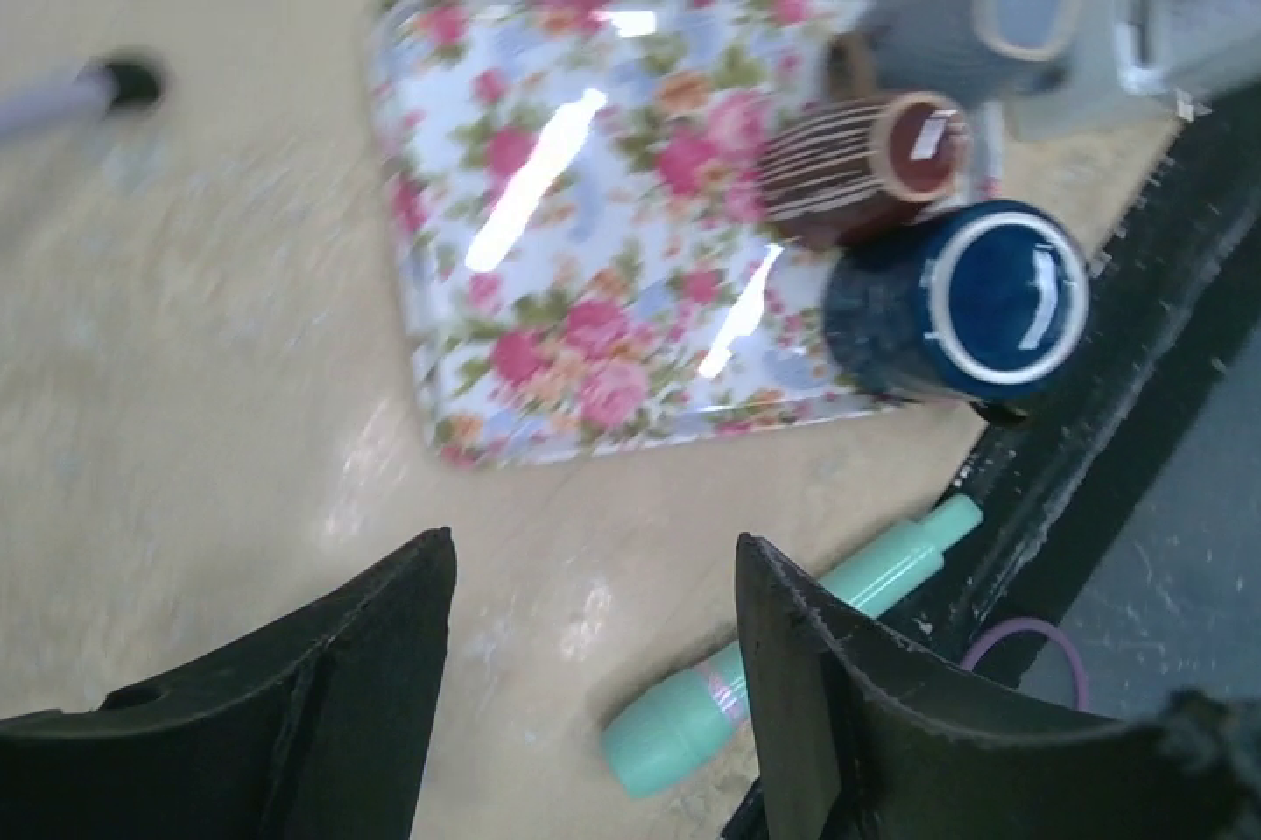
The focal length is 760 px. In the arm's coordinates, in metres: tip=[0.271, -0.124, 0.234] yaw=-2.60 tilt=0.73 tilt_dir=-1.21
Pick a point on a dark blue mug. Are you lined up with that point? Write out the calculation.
Dark blue mug: at (955, 298)
Spot straight below the gripper: (538, 421)
Error right in the image ~ 0.162 m
Error up in the image ~ 0.058 m
Image right, in the arm's axes = (cos(yaw), sin(yaw)) = (cos(-2.60), sin(-2.60)) = (-0.857, -0.516)
Image up, in the arm's axes = (-sin(yaw), cos(yaw)) = (0.516, -0.857)
Move = error right * image right + error up * image up = 0.162 * (-0.857, -0.516) + 0.058 * (0.516, -0.857) = (-0.109, -0.133) m
New position = tip + move = (0.271, -0.124) + (-0.109, -0.133) = (0.162, -0.257) m
Length of the move = sqrt((-0.109)**2 + (-0.133)**2) = 0.172 m
Lined up (within 0.02 m)? 0.172 >= 0.02, so no
